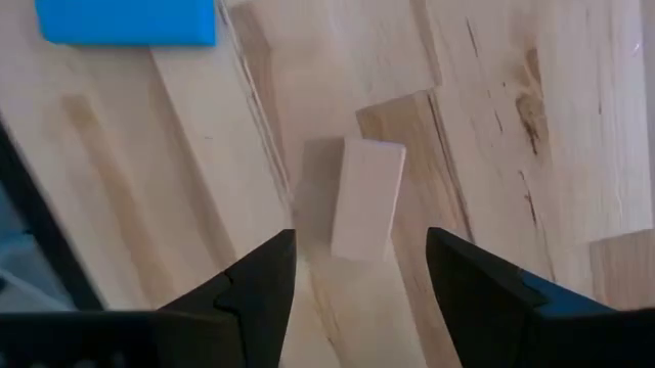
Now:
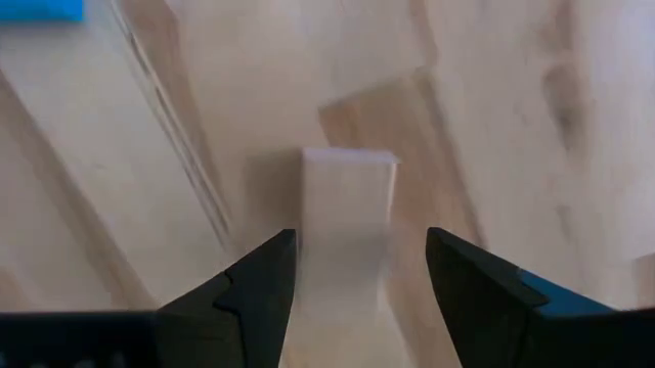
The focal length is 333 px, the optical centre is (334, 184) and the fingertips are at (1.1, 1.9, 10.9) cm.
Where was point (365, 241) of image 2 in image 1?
[380, 204]
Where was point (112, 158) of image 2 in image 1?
[217, 134]
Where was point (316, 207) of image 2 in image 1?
[348, 179]
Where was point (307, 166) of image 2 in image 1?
[345, 150]
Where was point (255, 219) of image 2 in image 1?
[306, 183]
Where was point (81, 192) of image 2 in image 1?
[193, 154]
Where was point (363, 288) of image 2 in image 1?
[376, 243]
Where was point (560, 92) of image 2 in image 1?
[527, 111]
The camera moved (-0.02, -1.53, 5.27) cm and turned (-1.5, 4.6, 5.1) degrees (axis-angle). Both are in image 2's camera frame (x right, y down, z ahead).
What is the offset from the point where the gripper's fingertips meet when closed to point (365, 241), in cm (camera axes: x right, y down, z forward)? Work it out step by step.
Match in image 1: (380, 204)
Lens distortion: small
Corrected for the turn = (380, 204) rotated by (1.5, -4.6, -5.1) degrees = (354, 192)
Parallax in y = 192 − 241 = -49 px
Pixels from centre = 192 − 184 = 8 px
Depth = (focal length × move down − pixels from centre × move ahead) / parallax = (333 × (-1.53) − 8 × 5.27) / (-49) = (-509.49 − 42.16) / (-49) = -551.65 / (-49) = 11.3 cm
Right of the camera = (x − centre x) × depth / focal length = (365 − 334) × 11.3 / 333 = 1.1 cm
Down from the camera = (y − centre y) × depth / focal length = (241 − 184) × 11.3 / 333 = 1.9 cm
Offset = (right, down, depth) − fingertips = (1.1, 1.9, 11.3) − (1.1, 1.9, 10.9) = (0.0, 0.0, 0.4) cm
Between the fingers? yes
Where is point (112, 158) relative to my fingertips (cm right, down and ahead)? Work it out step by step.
Match in image 1: (217, 134)
Lens distortion: small
Corrected for the turn = (217, 134) rotated by (1.5, -4.6, -5.1) degrees = (181, 135)
Parallax in x = 181 − 112 = 69 px
Pixels from centre = 181 − 334 = -153 px
Depth = (focal length × move right − pixels from centre × move ahead) / parallax = (333 × (-0.02) − (-153) × 5.27) / 69 = (-6.66 − (-806.31)) / 69 = 799.65 / 69 = 11.6 cm
Right of the camera = (x − centre x) × depth / focal length = (112 − 334) × 11.6 / 333 = -7.7 cm
Down from the camera = (y − centre y) × depth / focal length = (158 − 184) × 11.6 / 333 = -0.9 cm
Offset = (right, down, depth) − fingertips = (-7.7, -0.9, 11.6) − (1.1, 1.9, 10.9) = (-8.8, -2.8, 0.7) cm
Between the fingers? no
